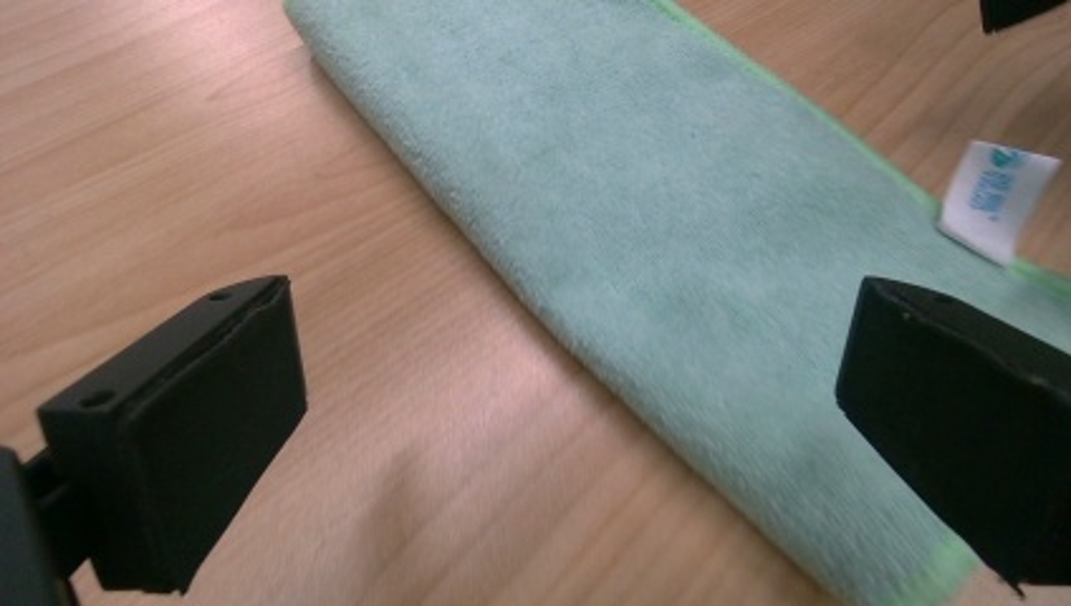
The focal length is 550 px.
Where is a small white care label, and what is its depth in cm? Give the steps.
Position in the image: (1001, 172)
Edge pixels: (970, 246), (1016, 150)
Apparent size = sqrt((1016 - 970)^2 + (246 - 150)^2) = 106 px
True size ≈ 3.0 cm
Distance from the camera = focal length * true size / apparent size = 550 * 3.0 / 106 = 15.6 cm
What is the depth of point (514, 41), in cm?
19.2
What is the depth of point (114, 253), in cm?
15.9
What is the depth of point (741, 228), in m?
0.16
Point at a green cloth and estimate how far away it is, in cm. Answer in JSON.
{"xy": [683, 215], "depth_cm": 16.2}
